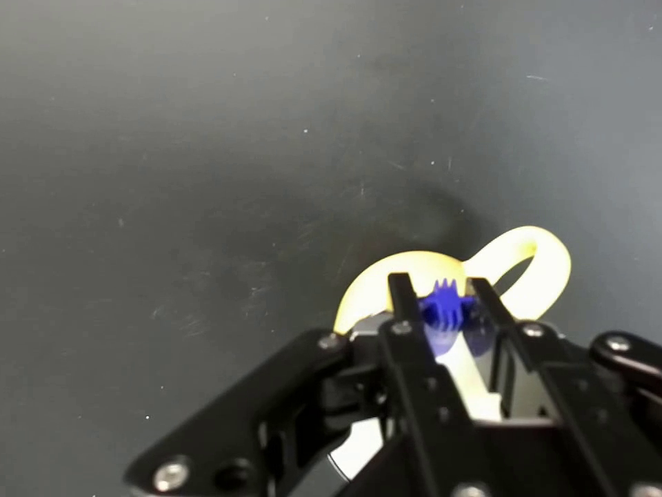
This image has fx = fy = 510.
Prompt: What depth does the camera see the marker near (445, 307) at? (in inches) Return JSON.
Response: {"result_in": 6.2}

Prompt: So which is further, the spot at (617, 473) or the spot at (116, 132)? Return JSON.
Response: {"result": "spot at (116, 132)"}

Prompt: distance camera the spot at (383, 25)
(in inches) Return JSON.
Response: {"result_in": 9.4}

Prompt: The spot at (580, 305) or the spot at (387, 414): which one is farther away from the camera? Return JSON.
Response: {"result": "spot at (580, 305)"}

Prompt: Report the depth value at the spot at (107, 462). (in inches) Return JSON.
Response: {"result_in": 12.4}

